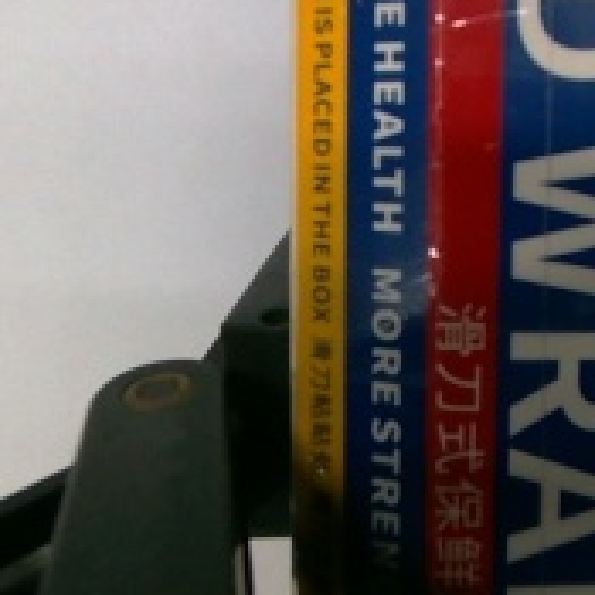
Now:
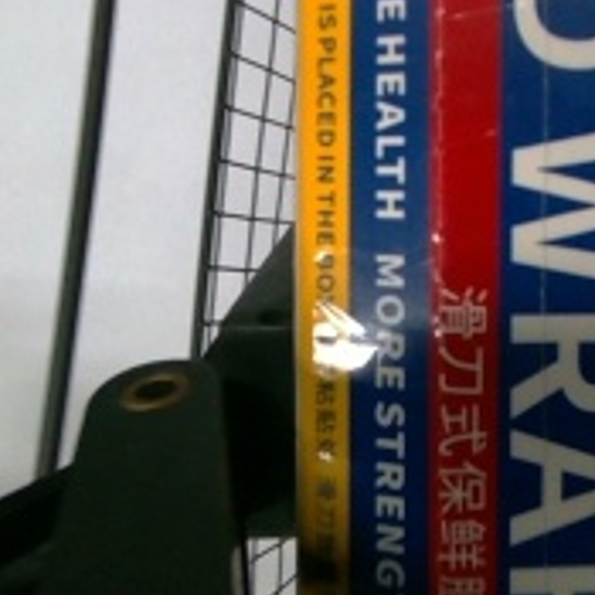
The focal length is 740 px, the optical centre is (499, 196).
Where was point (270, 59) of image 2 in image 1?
out of view
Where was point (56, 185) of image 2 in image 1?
out of view
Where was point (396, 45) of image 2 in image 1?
moved
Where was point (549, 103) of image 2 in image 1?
moved
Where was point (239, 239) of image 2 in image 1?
out of view
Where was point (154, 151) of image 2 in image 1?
out of view
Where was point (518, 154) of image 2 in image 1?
moved
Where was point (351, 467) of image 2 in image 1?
moved
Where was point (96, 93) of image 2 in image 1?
out of view
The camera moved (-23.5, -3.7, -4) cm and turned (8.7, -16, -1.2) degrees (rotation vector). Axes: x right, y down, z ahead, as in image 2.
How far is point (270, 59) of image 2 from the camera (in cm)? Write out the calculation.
Match in image 1: out of view, so can't triangulate
Depth by eye ≈ 26.0 cm
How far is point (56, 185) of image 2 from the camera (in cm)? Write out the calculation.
Match in image 1: out of view, so can't triangulate
Depth by eye ≈ 28.3 cm
